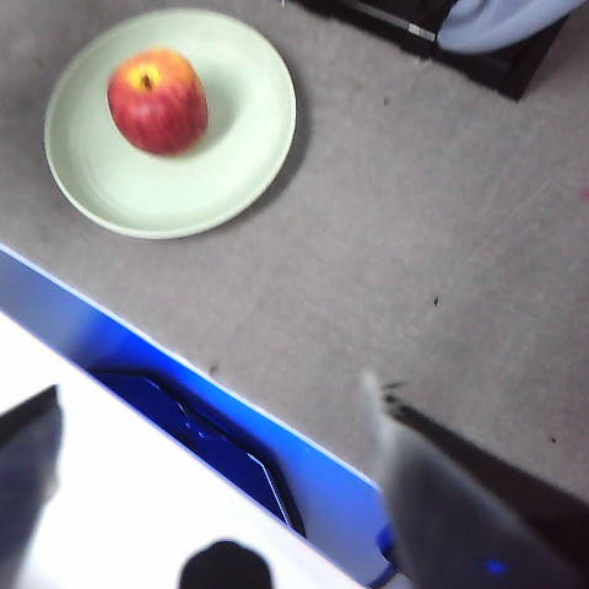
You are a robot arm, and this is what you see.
The apple sits on which side of the fingers, left or right? -> For the apple, it's left.
Quick one: fingertip distance to the green plate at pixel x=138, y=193 in metres? -> My estimate: 0.326 m.
Would the apple remain out ahead of the end effector after it moves 0.62 m forward? True or false? -> False
Tell me whether the hand should shift up or down, as the wrist camera sees it, to point at the apple. -> The gripper should go up.
